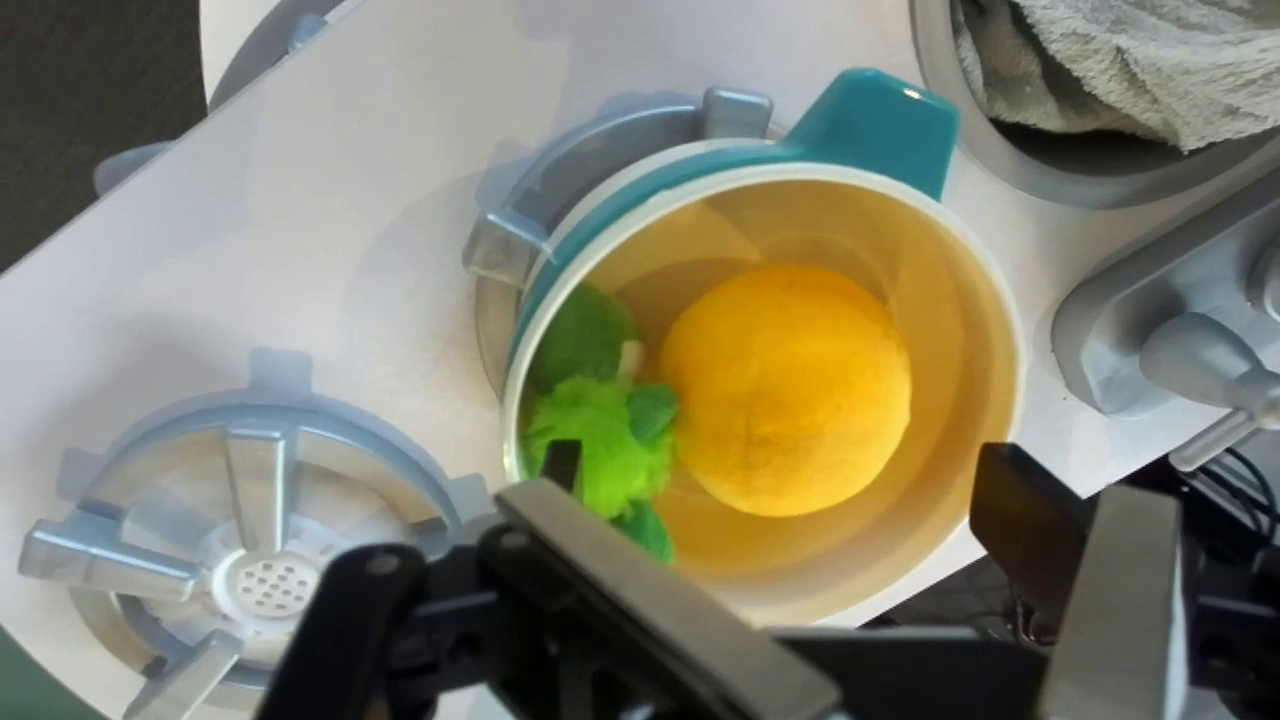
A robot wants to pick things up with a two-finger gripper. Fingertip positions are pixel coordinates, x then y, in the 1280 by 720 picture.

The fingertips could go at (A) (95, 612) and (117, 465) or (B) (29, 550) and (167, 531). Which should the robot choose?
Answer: A

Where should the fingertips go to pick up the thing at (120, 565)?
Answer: [[14, 528], [234, 571]]

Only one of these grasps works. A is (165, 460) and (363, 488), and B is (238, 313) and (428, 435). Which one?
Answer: A

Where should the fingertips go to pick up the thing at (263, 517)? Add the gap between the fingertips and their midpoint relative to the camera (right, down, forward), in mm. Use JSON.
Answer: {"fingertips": [[202, 474], [335, 478]], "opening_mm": 39, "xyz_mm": [-118, 35, 232]}

